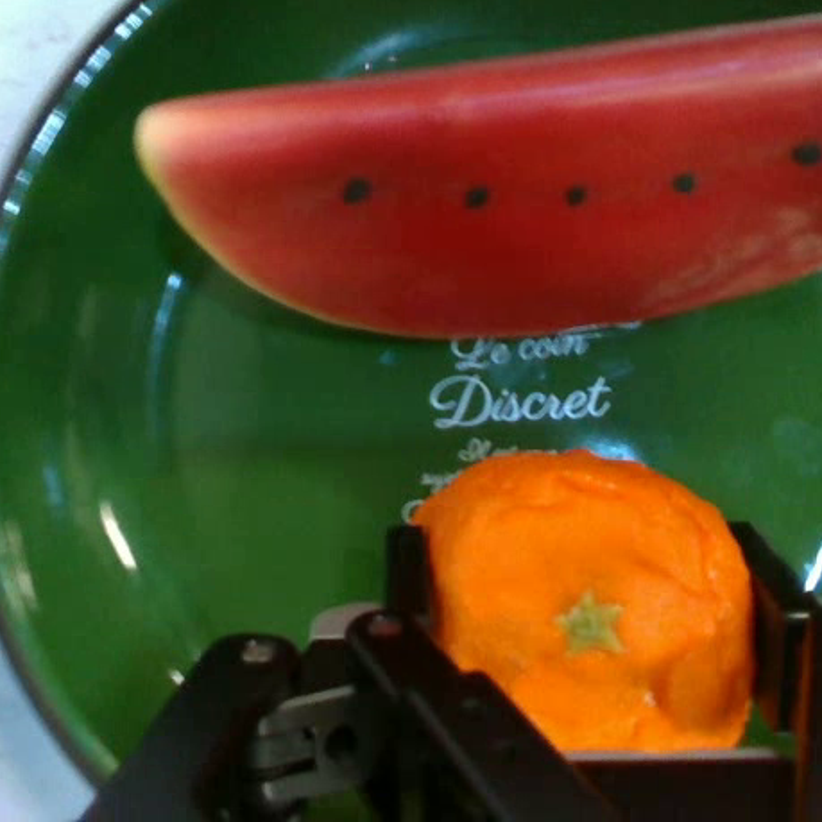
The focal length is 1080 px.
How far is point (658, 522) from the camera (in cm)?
16.8
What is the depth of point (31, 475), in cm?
22.8
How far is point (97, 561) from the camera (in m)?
0.234
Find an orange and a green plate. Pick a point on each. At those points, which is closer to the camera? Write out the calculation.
Orange: pixel (593, 584), depth ≈ 16.3 cm
Green plate: pixel (190, 459), depth ≈ 24.4 cm
Depths: 16.3 < 24.4
Closer to the camera: orange
